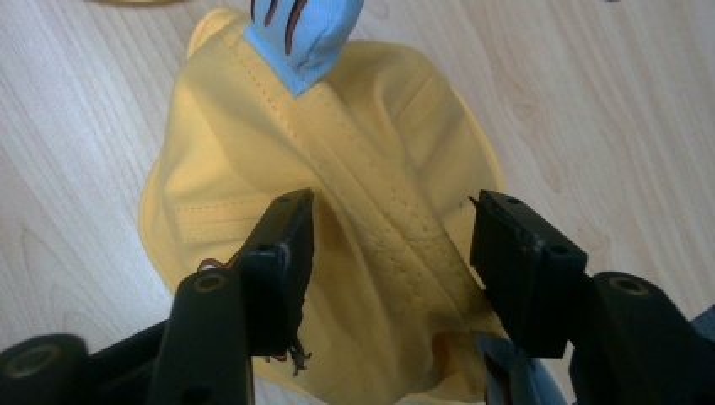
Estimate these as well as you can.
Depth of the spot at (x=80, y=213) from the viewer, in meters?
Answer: 0.19 m
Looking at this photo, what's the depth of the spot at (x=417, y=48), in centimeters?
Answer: 22 cm
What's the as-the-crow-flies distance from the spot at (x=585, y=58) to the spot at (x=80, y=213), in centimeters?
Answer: 32 cm
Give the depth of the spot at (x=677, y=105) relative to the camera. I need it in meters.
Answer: 0.26 m
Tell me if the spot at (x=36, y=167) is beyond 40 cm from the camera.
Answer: no
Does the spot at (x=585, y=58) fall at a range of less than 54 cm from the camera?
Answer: yes
